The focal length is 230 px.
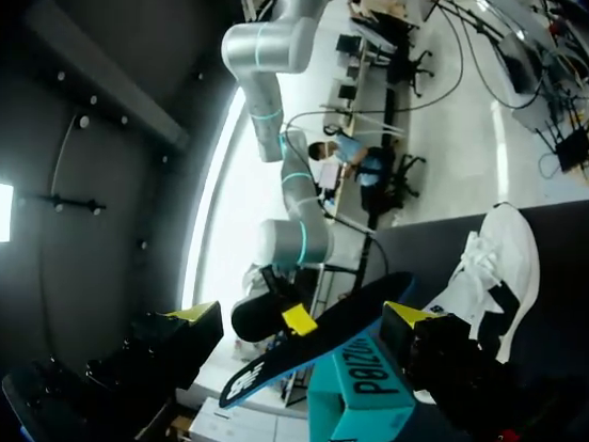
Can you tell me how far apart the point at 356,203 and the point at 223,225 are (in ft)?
6.650

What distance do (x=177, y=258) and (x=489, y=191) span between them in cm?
364.6

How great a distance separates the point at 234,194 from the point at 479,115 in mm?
3218

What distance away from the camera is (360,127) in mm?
3179

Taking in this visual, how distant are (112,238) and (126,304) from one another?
1086 millimetres

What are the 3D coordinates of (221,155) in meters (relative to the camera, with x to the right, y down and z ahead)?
(-1.067, -0.949, 3.064)

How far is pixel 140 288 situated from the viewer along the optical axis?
2.803 meters

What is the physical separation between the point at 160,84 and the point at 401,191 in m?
3.429

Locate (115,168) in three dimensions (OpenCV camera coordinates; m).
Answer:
(-2.091, -0.606, 1.963)

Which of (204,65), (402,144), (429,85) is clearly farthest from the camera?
(204,65)

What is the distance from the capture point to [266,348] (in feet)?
10.478

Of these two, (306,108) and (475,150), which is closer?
(475,150)

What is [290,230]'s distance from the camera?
491 mm

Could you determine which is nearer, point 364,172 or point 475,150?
point 475,150

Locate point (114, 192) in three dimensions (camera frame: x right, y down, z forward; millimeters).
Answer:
(-2155, -331, 2047)

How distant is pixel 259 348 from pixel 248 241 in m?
1.756

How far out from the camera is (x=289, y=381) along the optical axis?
275.1cm

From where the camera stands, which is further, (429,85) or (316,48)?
(316,48)

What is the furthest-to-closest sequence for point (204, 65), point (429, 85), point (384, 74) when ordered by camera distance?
point (384, 74) > point (204, 65) > point (429, 85)

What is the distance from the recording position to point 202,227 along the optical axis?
301.7 centimetres

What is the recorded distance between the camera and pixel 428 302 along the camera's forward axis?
16.37 inches

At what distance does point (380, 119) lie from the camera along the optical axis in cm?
342.1

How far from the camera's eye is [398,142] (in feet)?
9.341
